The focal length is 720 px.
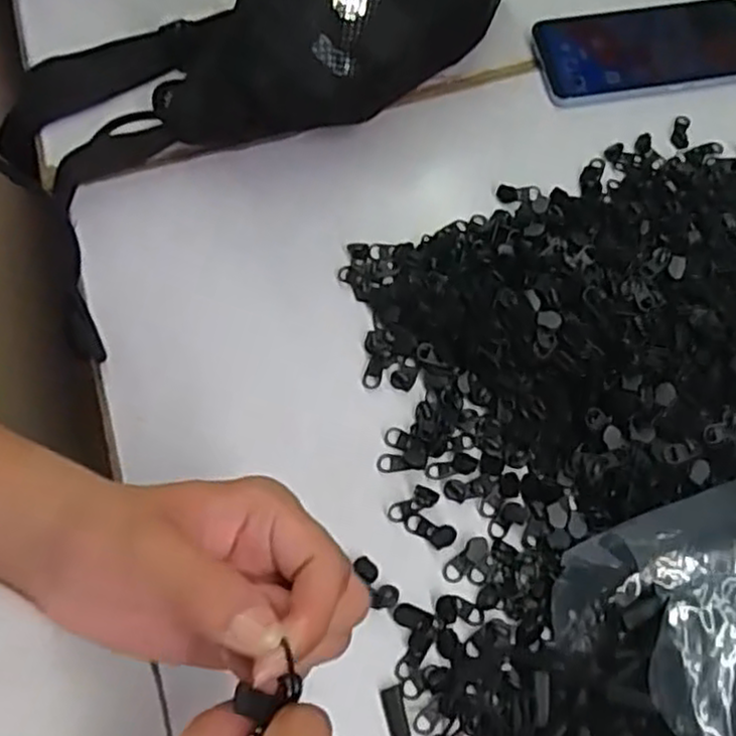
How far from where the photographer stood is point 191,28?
1.606ft

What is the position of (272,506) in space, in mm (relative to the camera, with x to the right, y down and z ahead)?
(-33, 50, 280)

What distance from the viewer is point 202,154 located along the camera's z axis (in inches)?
18.63

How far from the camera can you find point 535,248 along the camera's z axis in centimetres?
41.2

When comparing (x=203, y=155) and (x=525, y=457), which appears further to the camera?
(x=203, y=155)

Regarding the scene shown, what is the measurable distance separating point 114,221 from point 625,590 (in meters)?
0.37

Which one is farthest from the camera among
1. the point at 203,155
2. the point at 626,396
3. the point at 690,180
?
the point at 203,155

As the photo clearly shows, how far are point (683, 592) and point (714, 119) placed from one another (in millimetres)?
338

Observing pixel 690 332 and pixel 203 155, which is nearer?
pixel 690 332

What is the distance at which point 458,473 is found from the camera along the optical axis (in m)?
0.39

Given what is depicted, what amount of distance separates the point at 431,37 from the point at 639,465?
285 millimetres

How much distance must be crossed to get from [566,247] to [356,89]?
160 mm

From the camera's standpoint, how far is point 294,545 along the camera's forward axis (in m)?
0.27

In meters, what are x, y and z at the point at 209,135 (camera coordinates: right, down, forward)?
(-0.095, -0.147, 0.466)

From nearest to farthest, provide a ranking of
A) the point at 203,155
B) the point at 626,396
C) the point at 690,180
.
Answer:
the point at 626,396 < the point at 690,180 < the point at 203,155

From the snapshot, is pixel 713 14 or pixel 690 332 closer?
pixel 690 332

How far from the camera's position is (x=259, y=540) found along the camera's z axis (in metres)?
0.27

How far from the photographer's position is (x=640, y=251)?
39.1 cm

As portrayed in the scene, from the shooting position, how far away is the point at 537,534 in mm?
378

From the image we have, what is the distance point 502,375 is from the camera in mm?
397

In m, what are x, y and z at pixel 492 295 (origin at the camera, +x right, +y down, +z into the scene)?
(0.073, -0.042, 0.405)

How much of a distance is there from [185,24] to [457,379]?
0.982 feet

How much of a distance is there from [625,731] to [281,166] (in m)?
0.38
